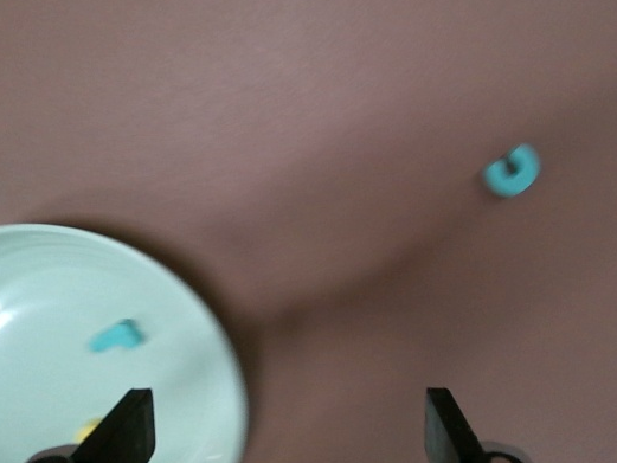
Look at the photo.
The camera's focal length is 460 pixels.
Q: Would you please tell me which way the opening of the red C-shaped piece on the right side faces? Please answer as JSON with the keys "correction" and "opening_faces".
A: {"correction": "The C-shaped piece on the right is blue, not red.", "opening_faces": "toward the upper left"}
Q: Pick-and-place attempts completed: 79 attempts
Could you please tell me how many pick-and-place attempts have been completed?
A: 79 attempts have been completed.
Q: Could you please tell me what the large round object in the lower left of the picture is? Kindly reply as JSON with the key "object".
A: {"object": "plate"}
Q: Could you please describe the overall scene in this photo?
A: The photo looks down on a plain brownish surface, with part of a pale blue-green plate at the lower left holding a small blue piece and a partly hidden yellow one. A small blue curved piece lies by itself on the surface at the upper right. Two dark gripper fingers reach in from the bottom edge.
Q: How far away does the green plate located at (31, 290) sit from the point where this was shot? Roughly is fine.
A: 25 centimetres.
